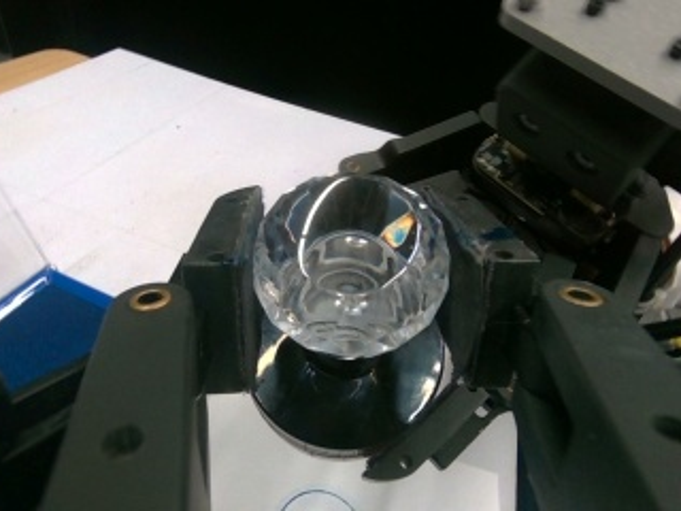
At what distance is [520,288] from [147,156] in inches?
14.82

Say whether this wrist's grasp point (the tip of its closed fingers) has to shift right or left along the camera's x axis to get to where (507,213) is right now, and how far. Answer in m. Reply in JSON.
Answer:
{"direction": "right", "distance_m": 0.058}

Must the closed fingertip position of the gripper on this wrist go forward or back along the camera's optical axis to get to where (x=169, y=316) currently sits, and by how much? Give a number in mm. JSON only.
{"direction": "back", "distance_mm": 36}

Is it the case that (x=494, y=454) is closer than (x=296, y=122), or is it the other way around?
(x=494, y=454)

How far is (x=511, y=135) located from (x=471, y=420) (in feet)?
0.302

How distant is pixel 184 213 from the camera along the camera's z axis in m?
0.342

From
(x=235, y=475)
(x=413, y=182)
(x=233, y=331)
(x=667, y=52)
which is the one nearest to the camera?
(x=233, y=331)

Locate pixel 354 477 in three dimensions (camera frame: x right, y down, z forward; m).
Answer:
(0.006, 0.106, 0.219)

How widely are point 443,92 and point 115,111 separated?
1.743ft

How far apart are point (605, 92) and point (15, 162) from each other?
39.5 centimetres

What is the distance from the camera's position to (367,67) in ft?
2.643

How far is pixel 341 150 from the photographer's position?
0.465 m

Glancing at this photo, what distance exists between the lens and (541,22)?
11.9 centimetres

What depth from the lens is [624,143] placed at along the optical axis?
0.424 ft

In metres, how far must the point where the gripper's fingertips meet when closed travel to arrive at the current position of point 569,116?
0.079

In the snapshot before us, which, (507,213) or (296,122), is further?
(296,122)

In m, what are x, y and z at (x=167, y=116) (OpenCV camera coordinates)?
(-0.172, -0.138, 0.448)

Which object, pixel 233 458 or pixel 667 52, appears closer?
pixel 667 52

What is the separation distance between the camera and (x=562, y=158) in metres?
0.147

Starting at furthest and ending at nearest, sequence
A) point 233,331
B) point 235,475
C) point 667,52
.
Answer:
point 235,475, point 667,52, point 233,331

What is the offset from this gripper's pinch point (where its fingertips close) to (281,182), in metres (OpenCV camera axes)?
(-0.051, -0.059, 0.292)

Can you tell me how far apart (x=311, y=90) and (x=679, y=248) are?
78.3 cm

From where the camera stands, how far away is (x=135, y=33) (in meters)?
1.015

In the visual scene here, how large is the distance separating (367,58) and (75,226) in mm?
629

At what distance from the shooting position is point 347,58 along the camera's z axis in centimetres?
81.4

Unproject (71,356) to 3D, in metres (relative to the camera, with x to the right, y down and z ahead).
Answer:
(-0.131, 0.049, 0.218)

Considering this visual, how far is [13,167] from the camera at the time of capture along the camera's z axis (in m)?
0.343
